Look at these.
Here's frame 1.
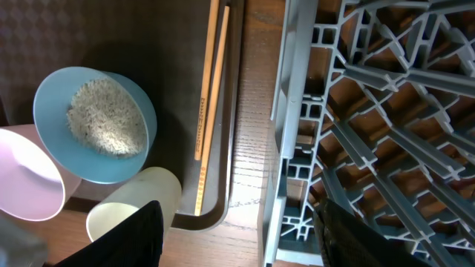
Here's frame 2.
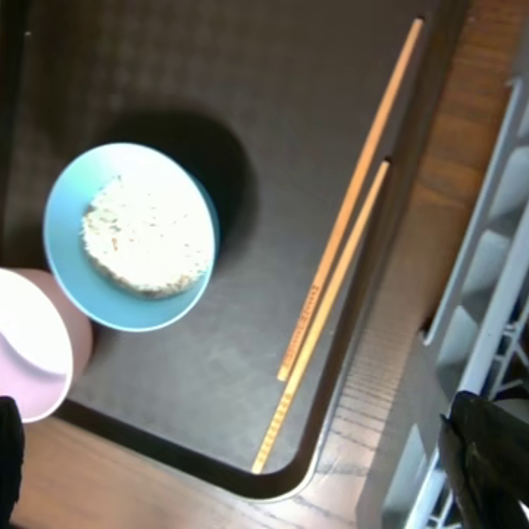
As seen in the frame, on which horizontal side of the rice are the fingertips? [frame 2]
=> right
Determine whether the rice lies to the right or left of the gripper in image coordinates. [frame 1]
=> left
